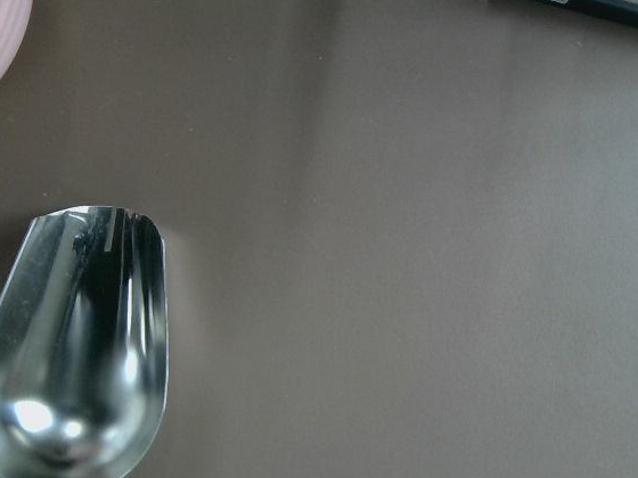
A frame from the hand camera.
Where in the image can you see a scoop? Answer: (67, 365)
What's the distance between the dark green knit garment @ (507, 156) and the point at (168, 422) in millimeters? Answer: Not in this picture
